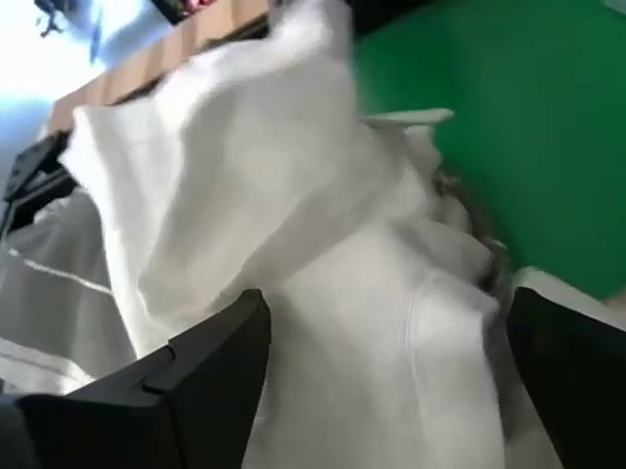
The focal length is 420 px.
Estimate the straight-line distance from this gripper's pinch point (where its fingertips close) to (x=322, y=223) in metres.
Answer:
0.030

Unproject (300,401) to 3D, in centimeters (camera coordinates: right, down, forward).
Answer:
(-0.3, 4.3, 10.8)

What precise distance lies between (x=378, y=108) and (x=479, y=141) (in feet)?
0.234

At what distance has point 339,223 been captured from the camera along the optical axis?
0.394 feet

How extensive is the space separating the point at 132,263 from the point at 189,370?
2.78 inches

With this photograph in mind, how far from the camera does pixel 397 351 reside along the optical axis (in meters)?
0.098

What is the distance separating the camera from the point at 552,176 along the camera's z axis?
183 millimetres

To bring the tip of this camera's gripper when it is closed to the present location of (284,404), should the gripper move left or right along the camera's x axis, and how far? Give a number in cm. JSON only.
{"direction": "left", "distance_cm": 2.7}

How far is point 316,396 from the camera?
0.107m

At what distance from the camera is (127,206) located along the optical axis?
0.443ft

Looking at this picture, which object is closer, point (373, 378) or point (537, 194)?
point (373, 378)

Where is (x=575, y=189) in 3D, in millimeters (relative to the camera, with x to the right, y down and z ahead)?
(115, -20, 175)

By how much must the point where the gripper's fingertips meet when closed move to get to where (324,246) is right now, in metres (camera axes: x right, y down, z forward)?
(-0.016, -0.017, 0.011)

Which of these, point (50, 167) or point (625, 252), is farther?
point (50, 167)

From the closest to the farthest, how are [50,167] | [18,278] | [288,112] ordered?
[288,112] < [18,278] < [50,167]

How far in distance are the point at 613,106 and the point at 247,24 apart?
0.336 meters

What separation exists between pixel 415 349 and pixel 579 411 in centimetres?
3.5

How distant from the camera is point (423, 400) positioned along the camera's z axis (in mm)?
94

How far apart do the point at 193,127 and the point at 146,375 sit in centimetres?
8.1

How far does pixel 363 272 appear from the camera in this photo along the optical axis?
110 mm

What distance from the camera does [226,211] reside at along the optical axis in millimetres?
123

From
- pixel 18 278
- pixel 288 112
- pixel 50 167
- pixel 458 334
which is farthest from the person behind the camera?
pixel 50 167

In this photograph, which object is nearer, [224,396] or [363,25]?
[224,396]

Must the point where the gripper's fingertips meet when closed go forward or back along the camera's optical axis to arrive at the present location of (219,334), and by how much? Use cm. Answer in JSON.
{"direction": "back", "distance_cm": 2.9}

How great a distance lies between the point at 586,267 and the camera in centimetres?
15.8

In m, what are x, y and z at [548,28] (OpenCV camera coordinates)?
(0.132, -0.117, 0.226)
